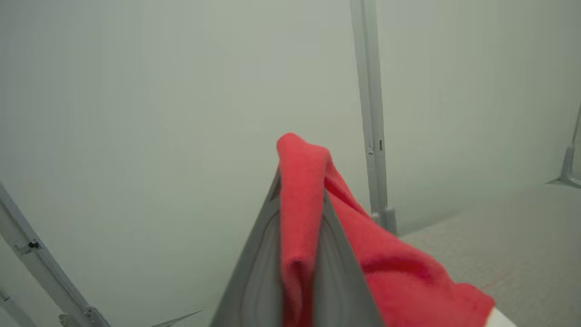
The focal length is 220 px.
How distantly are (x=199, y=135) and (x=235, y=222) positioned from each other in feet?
0.932

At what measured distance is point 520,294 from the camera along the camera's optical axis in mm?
324

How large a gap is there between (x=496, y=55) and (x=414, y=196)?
0.551 metres

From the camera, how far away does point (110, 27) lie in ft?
1.541

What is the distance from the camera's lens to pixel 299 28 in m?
0.558

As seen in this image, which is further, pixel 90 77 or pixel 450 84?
pixel 450 84

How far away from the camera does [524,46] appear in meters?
0.724

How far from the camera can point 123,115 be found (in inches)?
20.73

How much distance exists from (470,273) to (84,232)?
0.913 m

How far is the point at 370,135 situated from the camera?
696mm

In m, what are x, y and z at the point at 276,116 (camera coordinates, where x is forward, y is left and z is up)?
(0.610, 0.037, 0.108)

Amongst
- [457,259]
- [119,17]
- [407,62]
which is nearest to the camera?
[457,259]

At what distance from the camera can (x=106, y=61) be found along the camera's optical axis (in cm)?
48.7

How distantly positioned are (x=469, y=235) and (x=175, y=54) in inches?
30.61

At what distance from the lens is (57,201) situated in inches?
21.63

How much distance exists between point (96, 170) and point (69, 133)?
10.6 centimetres

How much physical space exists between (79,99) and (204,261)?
0.551m

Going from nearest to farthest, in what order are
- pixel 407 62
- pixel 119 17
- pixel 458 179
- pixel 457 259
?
pixel 457 259
pixel 119 17
pixel 407 62
pixel 458 179

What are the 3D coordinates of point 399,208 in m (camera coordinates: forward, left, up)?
(0.815, -0.405, -0.196)

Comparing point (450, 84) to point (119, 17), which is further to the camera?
point (450, 84)

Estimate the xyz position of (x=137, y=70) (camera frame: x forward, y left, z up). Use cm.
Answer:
(50.7, 35.5, 19.9)

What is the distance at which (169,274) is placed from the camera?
2.239ft
